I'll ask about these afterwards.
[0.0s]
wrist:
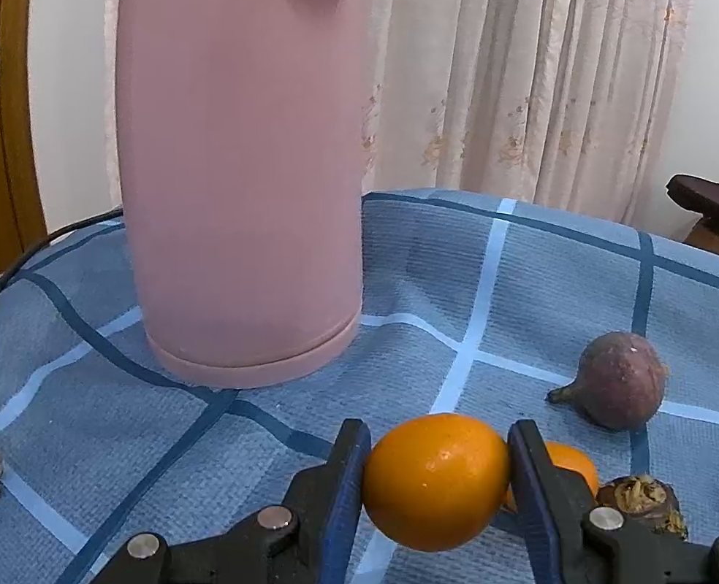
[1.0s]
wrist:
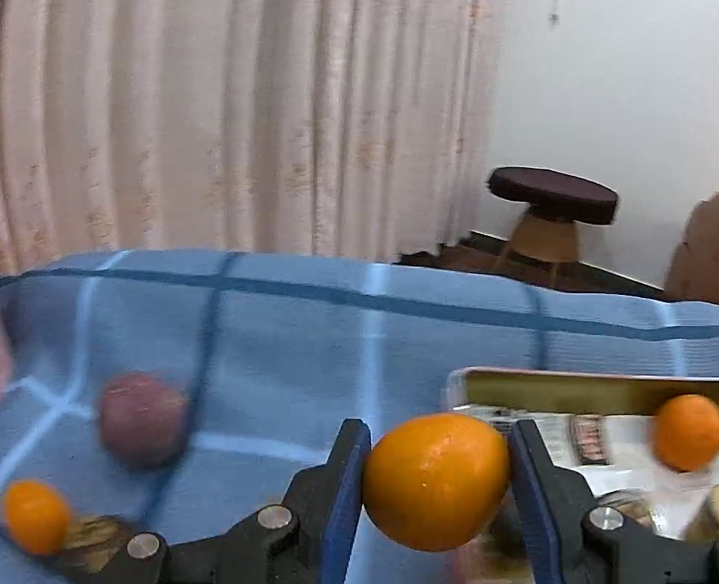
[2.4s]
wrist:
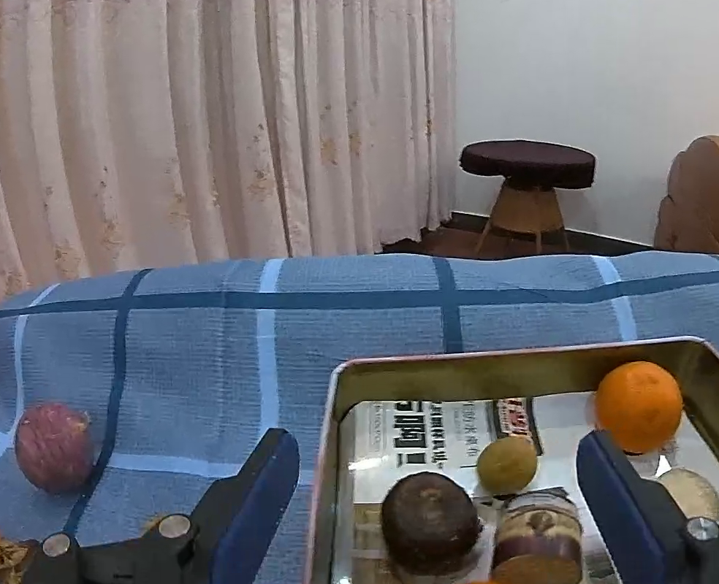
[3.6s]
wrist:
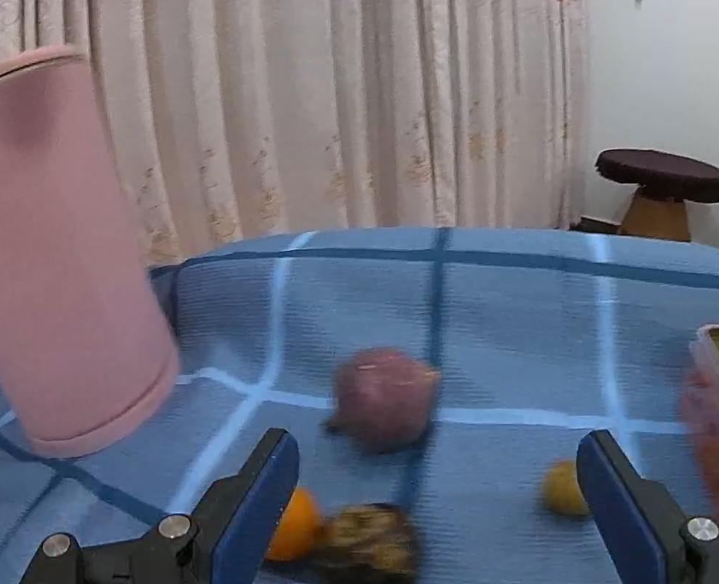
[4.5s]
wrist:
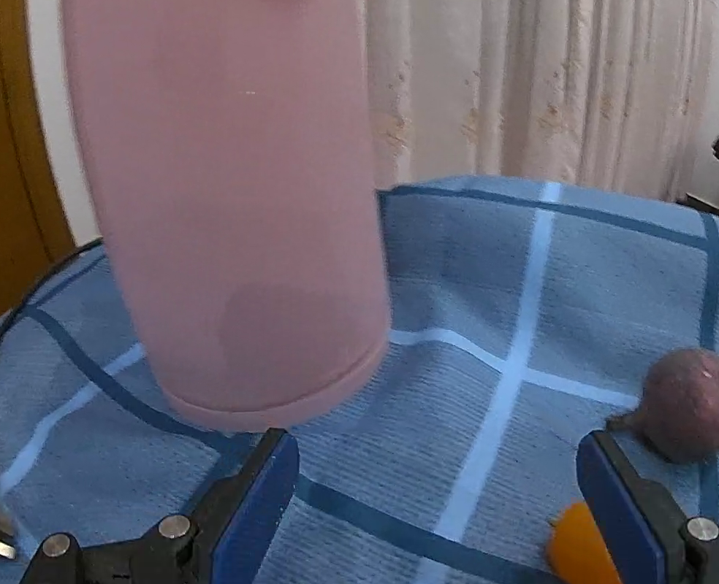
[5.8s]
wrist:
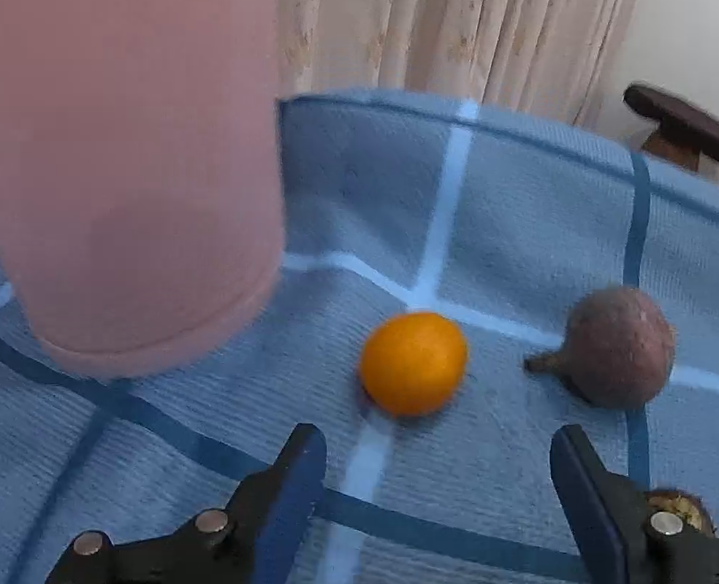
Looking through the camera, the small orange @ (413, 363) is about 0.144 m away.
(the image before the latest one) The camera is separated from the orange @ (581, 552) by 0.109 m.
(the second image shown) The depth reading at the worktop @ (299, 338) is 0.271 m.
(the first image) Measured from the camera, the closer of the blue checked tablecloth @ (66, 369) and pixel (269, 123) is pixel (269, 123).
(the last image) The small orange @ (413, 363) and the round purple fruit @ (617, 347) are 0.075 m apart.
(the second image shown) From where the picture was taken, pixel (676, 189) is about 1.889 m away.
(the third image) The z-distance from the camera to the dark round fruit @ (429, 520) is 0.151 m.
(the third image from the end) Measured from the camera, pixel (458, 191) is 1.507 m away.
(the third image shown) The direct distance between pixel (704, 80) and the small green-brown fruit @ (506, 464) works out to 2.407 m.
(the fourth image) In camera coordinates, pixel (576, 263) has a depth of 0.254 m.
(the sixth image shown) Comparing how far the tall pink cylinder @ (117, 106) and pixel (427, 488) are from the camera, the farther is pixel (427, 488).
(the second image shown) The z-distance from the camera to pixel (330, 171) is 1.424 m.
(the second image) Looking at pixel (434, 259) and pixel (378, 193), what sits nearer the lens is pixel (378, 193).
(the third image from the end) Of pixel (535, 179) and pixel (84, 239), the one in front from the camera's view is pixel (84, 239).
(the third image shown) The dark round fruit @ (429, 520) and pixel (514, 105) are 2.440 m apart.
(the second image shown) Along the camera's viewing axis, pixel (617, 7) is 1.700 m out.
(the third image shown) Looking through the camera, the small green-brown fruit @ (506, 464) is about 0.177 m away.
